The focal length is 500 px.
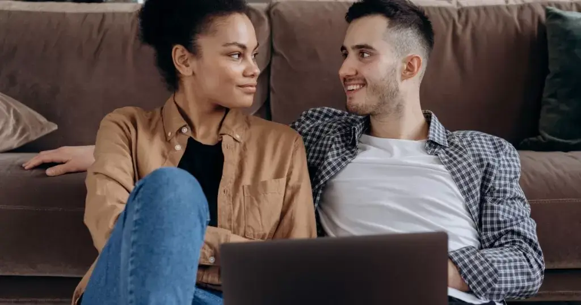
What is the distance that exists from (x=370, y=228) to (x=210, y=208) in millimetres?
342

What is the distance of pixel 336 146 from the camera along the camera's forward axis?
3.86 feet

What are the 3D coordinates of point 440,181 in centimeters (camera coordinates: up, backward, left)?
(-6, -111, -34)

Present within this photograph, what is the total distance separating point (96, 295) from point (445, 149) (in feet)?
2.62

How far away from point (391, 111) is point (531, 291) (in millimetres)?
490

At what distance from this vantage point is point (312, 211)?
1.06m

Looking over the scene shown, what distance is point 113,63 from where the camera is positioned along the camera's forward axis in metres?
1.55

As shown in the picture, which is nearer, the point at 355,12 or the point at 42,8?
the point at 355,12

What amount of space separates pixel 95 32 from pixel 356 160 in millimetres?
970

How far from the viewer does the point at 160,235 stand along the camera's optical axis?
70 centimetres

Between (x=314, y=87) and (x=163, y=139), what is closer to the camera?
(x=163, y=139)

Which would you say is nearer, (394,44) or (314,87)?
(394,44)

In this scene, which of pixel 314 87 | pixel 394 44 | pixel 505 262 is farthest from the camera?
pixel 314 87

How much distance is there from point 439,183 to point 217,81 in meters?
0.54

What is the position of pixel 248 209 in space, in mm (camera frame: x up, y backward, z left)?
(-117, -1020, 85)

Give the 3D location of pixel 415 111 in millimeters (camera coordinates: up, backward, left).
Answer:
(101, -1223, -307)

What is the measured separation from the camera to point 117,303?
74 centimetres

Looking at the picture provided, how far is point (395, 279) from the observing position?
0.66 metres

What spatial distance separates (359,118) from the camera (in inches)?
49.4

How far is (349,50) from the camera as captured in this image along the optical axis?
1.20 m

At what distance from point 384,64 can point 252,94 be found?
318mm

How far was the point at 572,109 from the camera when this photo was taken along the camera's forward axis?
4.76ft

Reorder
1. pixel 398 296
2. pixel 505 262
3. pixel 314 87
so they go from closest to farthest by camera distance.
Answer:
pixel 398 296 → pixel 505 262 → pixel 314 87
